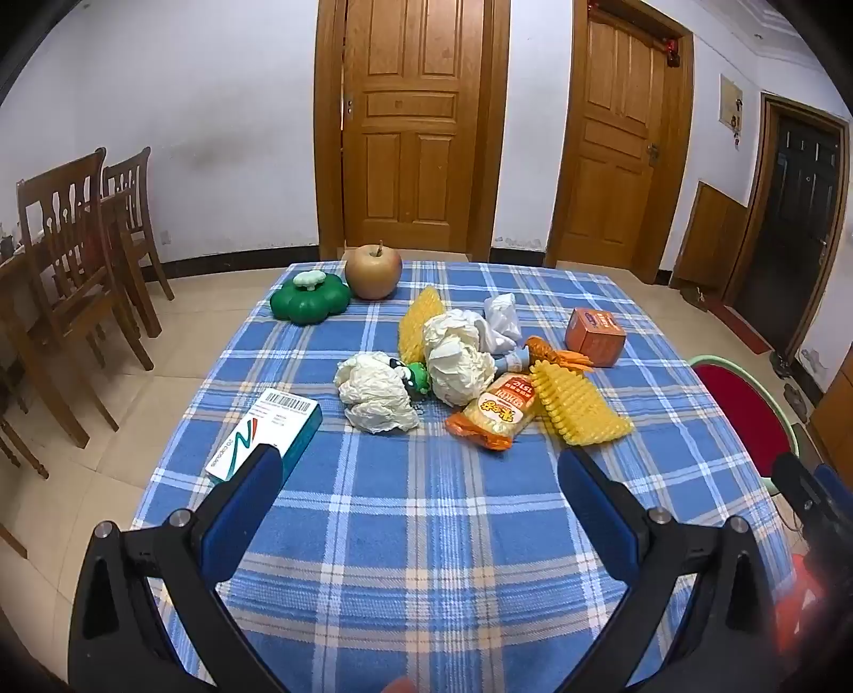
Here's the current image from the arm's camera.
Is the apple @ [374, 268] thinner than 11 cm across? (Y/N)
Y.
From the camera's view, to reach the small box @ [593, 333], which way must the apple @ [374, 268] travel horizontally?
Right.
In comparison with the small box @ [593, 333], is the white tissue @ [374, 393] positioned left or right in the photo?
Left.
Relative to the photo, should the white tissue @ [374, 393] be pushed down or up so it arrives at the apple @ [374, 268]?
Up.
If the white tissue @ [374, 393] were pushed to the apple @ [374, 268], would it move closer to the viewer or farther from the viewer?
Farther.
